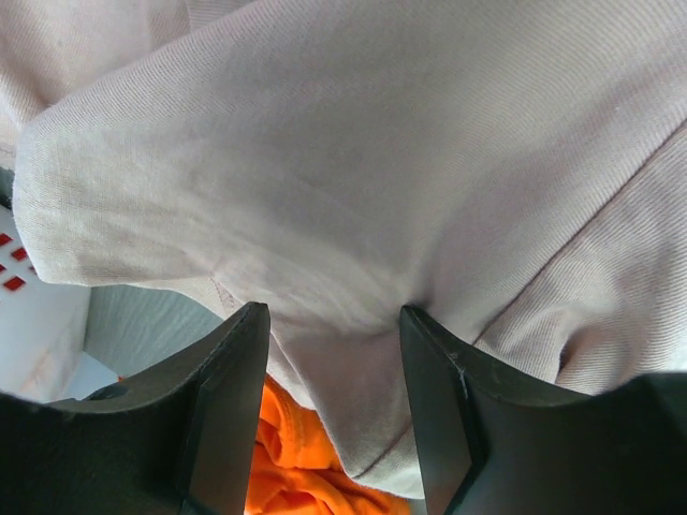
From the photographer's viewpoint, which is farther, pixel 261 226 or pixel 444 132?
pixel 261 226

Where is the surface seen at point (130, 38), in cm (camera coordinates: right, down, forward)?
(-6.2, -6.4, 12.0)

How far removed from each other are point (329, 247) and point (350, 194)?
0.065 ft

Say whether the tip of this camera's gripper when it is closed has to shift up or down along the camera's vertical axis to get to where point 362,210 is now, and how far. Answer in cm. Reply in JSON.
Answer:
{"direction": "up", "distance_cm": 3.2}

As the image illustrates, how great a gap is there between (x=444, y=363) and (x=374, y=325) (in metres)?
0.056

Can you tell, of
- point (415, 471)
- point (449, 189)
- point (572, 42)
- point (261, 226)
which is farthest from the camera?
point (415, 471)

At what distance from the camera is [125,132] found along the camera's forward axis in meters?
0.124

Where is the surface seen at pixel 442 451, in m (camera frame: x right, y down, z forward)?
(0.022, 0.042, 0.093)

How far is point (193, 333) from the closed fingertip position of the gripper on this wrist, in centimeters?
12.2

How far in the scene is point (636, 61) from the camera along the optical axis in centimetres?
8.2

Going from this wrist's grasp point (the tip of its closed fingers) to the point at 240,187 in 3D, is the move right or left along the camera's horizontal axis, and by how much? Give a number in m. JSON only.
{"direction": "left", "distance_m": 0.027}

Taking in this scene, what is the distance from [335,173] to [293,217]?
0.020 metres

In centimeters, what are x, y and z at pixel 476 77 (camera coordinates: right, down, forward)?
(2.9, -4.0, 9.2)

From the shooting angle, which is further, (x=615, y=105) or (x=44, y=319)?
(x=44, y=319)

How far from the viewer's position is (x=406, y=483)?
0.542ft

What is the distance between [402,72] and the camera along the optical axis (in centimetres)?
9.7

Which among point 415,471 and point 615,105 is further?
point 415,471

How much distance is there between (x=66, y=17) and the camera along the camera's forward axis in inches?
4.77

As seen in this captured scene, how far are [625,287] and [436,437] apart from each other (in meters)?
0.063

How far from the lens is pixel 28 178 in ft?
0.462

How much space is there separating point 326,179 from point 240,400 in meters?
0.063

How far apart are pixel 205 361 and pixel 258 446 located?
0.526 feet

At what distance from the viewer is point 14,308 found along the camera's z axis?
0.186 meters

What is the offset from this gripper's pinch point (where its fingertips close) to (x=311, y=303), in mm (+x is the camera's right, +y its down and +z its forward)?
(-8, -3, -2)

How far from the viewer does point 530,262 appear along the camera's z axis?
0.112 metres

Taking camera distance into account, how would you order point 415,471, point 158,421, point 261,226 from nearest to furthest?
point 158,421
point 261,226
point 415,471

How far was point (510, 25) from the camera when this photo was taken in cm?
8.4
